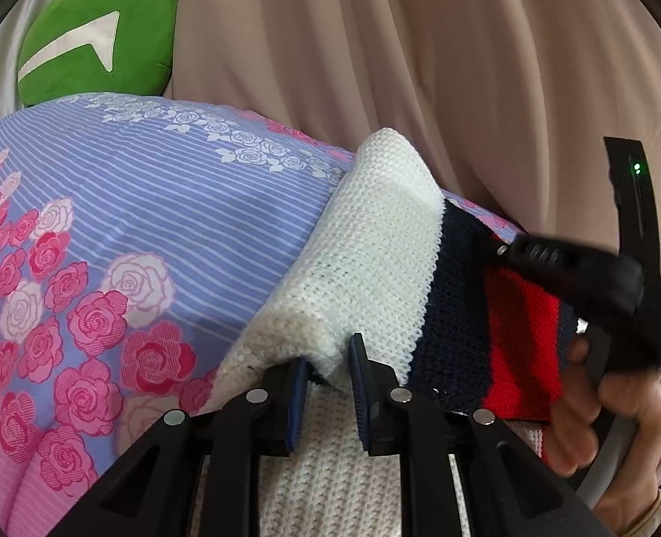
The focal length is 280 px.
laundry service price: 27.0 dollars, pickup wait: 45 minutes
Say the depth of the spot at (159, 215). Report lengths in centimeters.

Close to 13.2 cm.

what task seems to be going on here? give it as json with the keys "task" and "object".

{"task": "handling or folding a knit garment", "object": "white knit garment with dark and red bands"}

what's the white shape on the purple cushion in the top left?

the cushion is green, not purple; the shape looks like a bent white stripe

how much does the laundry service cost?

27.0 dollars

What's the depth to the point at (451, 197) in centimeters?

Roughly 31.1 cm from the viewpoint.

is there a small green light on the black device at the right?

yes, there is

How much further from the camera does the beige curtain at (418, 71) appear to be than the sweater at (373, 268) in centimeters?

Around 10.1 cm, I think.

